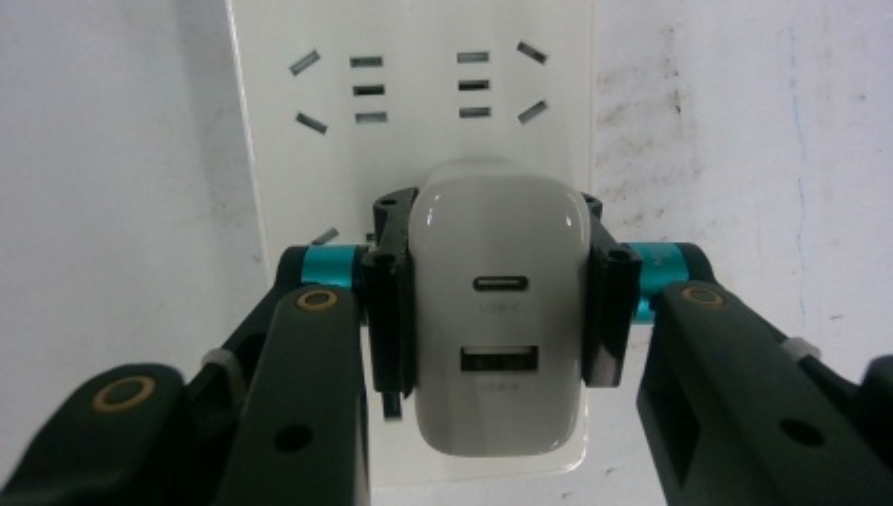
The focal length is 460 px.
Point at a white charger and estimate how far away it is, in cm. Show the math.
Pixel: (498, 218)
Edges: (415, 307), (582, 307)
Size in pixels = 582 − 415 = 167 px
Physical size ≈ 3.1 cm
Depth = focal length × physical size ÷ size in pixels = 460 × 3.1 ÷ 167 = 8.5 cm
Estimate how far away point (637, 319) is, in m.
0.083
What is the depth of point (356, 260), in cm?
8.3
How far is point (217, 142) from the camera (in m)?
0.138
